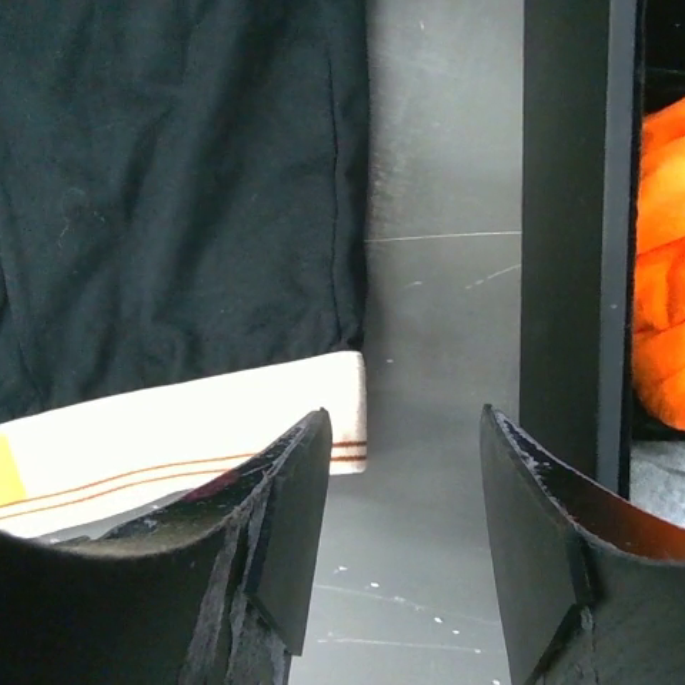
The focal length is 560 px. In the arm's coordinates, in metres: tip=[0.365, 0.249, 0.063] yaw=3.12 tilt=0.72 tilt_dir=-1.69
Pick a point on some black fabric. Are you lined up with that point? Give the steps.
Black fabric: at (164, 153)
Spot straight below the gripper: (396, 384)
Error right in the picture ~ -0.074 m
Error up in the picture ~ 0.074 m
Picture right, in the arm's axes = (cos(yaw), sin(yaw)) = (cos(3.12), sin(3.12)) = (-1.000, 0.022)
Picture up, in the arm's axes = (-sin(yaw), cos(yaw)) = (-0.022, -1.000)
Move = error right * picture right + error up * picture up = -0.074 * (-1.000, 0.022) + 0.074 * (-0.022, -1.000) = (0.072, -0.076) m
Goal = tip + move = (0.365, 0.249) + (0.072, -0.076) = (0.437, 0.173) m
Length of the move = sqrt(0.072**2 + (-0.076)**2) = 0.105 m
Lined up (within 0.02 m)? 0.105 >= 0.02, so no
